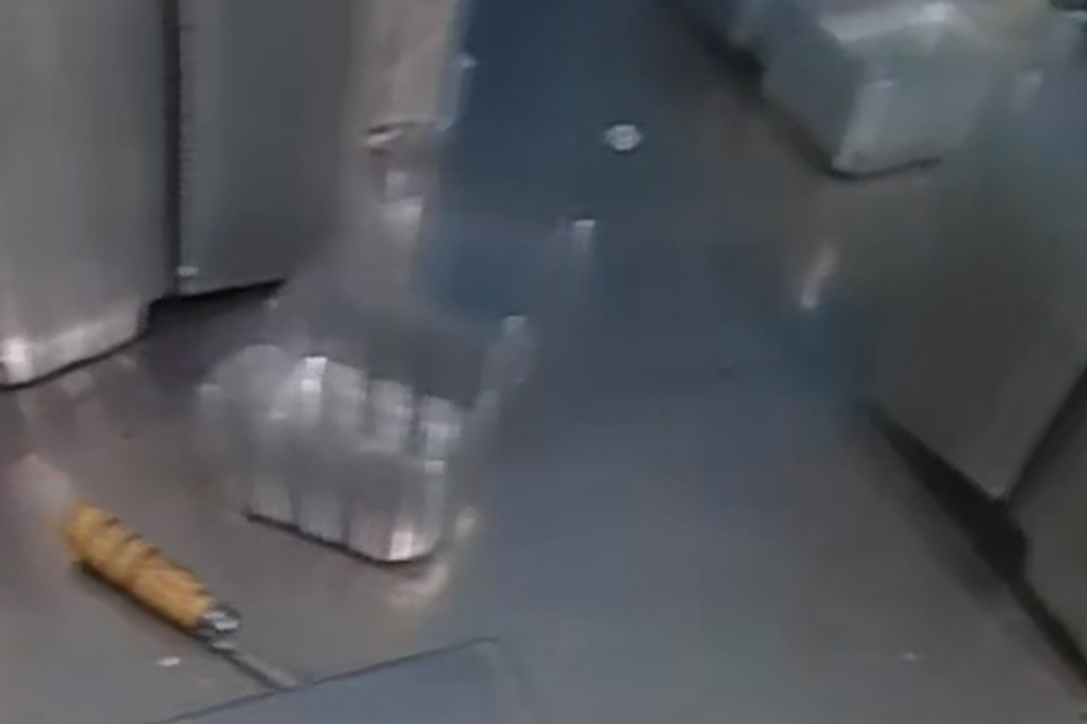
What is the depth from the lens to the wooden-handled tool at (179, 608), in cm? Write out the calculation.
Edges: (63, 526), (293, 680)
Real span parallel to the image plane ≈ 13.1 cm
Span in pixels = sqrt((293 - 63)^2 + (680 - 526)^2) = 277 px
Focal length ≈ 1390 px
Depth = focal length * real span / span in pixels = 1390 * 13.1 / 277 = 65.7 cm
